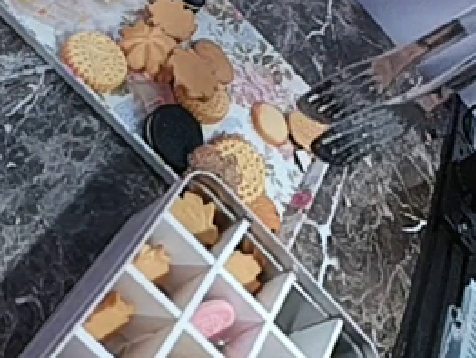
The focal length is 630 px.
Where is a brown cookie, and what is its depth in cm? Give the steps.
Position in the image: (169, 15)
Edge pixels: (153, 4), (192, 30)
Size in the image = sqrt((192 - 153)^2 + (30 - 4)^2) = 47 px
True size ≈ 3.7 cm
Depth = focal length * true size / size in the image = 630 * 3.7 / 47 = 49.6 cm
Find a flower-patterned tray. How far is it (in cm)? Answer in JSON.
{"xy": [266, 79], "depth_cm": 53.3}
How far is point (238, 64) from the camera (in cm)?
52.0
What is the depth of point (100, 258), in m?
0.343
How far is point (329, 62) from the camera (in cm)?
63.3
